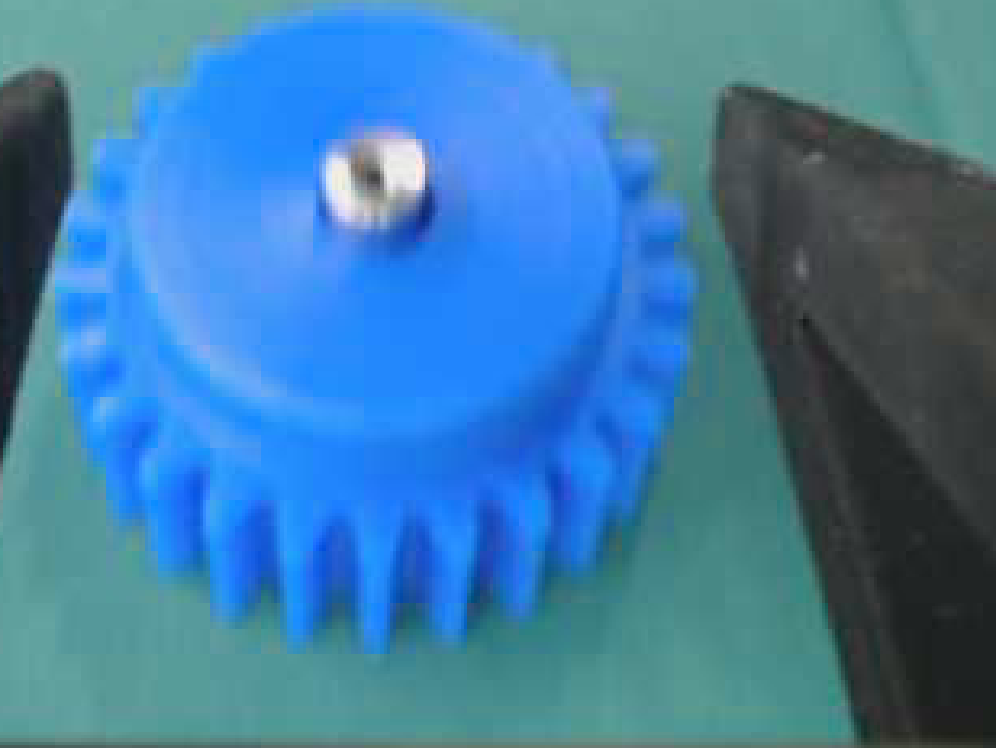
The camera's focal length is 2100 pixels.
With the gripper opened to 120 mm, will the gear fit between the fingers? yes
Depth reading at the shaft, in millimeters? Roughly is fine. 245
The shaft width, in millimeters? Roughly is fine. 12
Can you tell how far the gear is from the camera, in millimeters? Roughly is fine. 239
